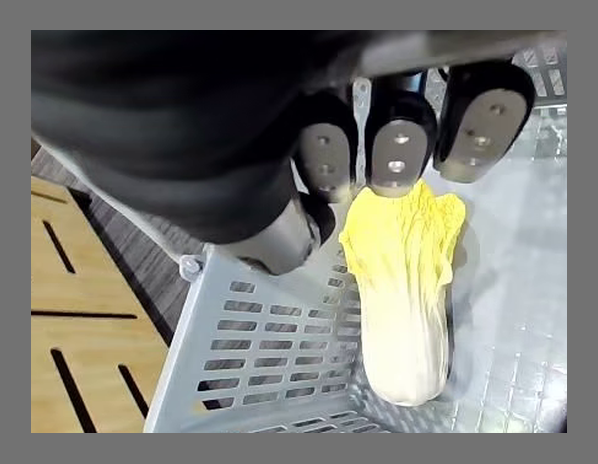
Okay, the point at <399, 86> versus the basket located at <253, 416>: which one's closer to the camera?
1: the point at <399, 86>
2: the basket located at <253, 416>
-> 1
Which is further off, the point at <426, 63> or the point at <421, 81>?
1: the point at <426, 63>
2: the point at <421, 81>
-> 2
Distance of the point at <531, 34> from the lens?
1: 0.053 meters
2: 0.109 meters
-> 1
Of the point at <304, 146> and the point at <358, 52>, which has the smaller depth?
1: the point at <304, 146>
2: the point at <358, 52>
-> 2
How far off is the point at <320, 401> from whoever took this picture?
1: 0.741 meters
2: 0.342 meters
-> 2
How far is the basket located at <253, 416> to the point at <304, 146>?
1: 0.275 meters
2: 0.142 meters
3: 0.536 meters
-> 1
